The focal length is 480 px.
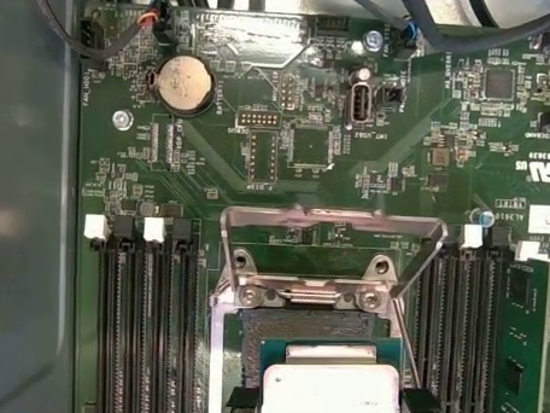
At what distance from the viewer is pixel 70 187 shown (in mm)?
187

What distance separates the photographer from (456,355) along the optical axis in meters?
0.19

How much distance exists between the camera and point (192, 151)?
0.19 meters

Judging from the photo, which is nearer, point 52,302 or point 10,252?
point 10,252

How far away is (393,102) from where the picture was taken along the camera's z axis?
183 mm

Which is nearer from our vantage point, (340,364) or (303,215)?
(340,364)

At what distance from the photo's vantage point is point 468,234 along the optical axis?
173mm

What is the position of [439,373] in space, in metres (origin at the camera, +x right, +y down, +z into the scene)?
(0.067, 0.068, 0.189)

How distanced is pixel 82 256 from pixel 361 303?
0.360 feet

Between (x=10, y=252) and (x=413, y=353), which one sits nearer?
(x=10, y=252)

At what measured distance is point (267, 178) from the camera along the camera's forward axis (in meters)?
0.19

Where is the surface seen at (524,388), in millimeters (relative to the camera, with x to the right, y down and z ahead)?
(91, 66, 165)

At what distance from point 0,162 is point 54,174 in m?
0.04

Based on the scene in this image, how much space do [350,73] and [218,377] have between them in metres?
0.13

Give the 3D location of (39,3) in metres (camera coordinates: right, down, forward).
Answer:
(-0.073, -0.063, 0.153)

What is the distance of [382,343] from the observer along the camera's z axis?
0.15 metres

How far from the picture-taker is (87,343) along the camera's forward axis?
0.622 feet

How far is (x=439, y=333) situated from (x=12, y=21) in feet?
0.60

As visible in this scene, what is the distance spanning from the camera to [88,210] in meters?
0.19

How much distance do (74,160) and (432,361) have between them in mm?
163

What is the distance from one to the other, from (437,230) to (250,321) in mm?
83
